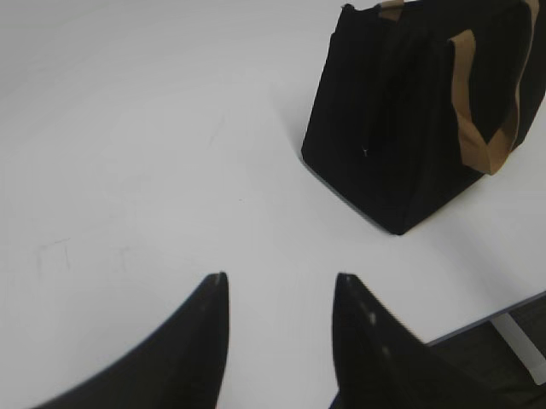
Query: What's nearer the camera in this picture, the bag located at (400, 118) or point (300, 22)?
Result: The bag located at (400, 118).
Query: What's nearer the camera in this picture, point (30, 109) or point (336, 72)?
Result: Point (336, 72).
Query: What's nearer the camera in this picture, point (450, 211) or point (142, 126)?
Result: Point (450, 211).
Query: What's nearer the camera in this picture, point (482, 291) or point (219, 52)?
Result: Point (482, 291).
